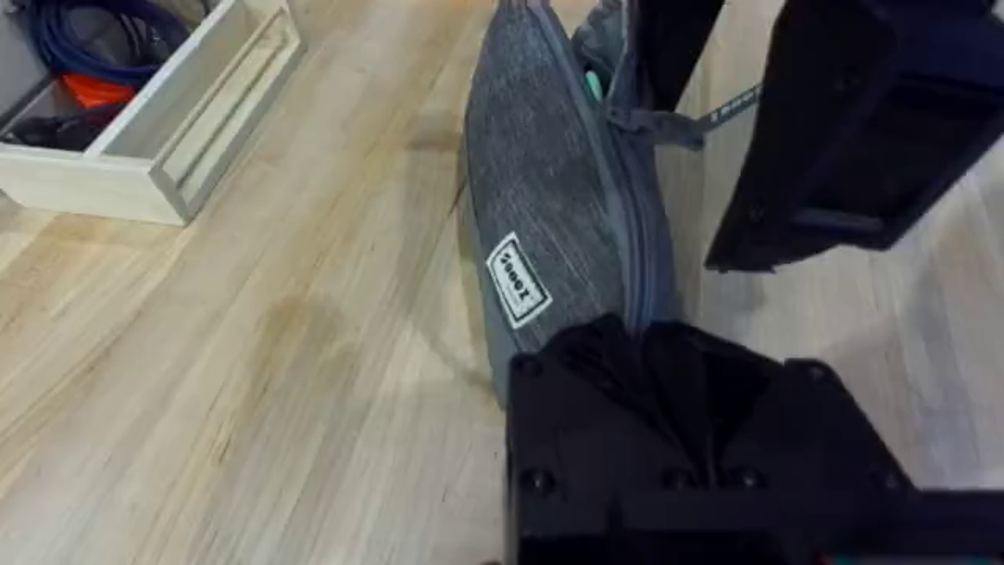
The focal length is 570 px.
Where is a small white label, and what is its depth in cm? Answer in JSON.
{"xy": [524, 295], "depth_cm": 22.9}
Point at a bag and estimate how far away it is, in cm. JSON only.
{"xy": [567, 220], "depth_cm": 21.3}
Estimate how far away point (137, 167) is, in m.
0.294
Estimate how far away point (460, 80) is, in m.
0.393
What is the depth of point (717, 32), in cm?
41.4
